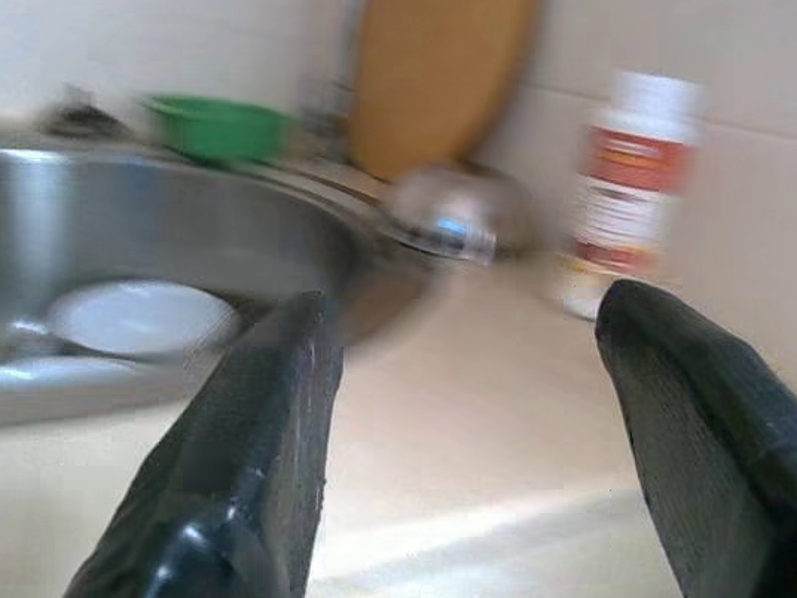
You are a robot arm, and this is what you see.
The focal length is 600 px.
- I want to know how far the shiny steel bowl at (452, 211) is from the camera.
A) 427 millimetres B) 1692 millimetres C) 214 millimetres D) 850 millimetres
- A
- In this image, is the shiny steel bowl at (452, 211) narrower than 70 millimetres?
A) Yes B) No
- B
